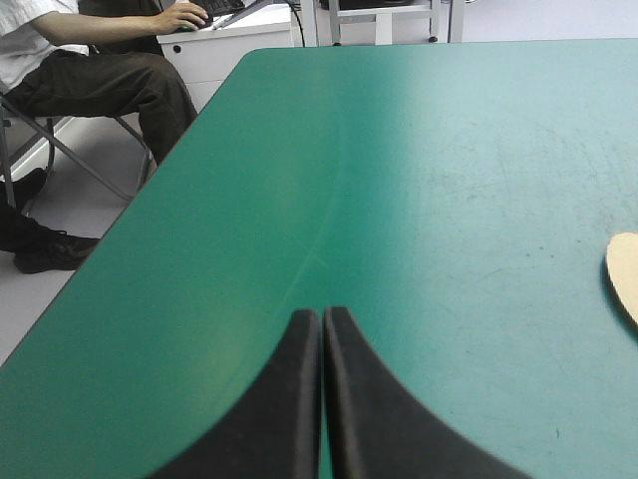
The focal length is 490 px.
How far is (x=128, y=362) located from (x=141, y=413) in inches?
1.61

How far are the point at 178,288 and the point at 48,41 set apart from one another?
4.618 feet

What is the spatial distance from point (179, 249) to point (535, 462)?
0.948 ft

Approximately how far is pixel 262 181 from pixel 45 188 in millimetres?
1862

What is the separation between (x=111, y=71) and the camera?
4.655 feet

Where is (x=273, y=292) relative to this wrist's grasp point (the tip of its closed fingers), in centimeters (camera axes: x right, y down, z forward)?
(-3.2, 2.6, 24.1)

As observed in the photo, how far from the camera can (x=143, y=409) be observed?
0.297 m

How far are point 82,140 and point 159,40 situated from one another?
3.228ft

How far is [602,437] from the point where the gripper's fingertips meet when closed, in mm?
224

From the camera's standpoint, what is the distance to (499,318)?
327 mm

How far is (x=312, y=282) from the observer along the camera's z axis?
36.6cm

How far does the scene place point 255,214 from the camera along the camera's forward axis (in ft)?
1.432

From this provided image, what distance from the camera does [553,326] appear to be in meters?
0.319

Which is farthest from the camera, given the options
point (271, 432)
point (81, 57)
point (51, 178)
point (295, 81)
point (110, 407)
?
point (51, 178)

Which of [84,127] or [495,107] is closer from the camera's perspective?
[495,107]

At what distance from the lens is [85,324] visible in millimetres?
354

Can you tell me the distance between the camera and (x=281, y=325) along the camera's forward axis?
1.106 feet

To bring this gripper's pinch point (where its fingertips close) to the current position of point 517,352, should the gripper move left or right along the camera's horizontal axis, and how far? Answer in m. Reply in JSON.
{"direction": "right", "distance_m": 0.123}

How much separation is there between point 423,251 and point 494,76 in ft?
1.096

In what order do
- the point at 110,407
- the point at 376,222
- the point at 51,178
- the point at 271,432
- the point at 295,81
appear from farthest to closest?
the point at 51,178, the point at 295,81, the point at 376,222, the point at 110,407, the point at 271,432

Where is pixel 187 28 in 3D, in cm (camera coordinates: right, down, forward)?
(-38.8, -57.0, 151.5)

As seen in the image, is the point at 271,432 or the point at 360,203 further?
the point at 360,203

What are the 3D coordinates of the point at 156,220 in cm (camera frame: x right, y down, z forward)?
(-14.2, 0.5, 44.2)

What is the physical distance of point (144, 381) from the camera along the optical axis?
1.025ft

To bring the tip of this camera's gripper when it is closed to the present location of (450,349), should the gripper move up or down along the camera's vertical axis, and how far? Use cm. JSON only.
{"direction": "down", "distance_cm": 5.3}

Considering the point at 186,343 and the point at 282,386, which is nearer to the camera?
the point at 282,386

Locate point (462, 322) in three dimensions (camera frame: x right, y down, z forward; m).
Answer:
(0.097, 0.071, 0.326)
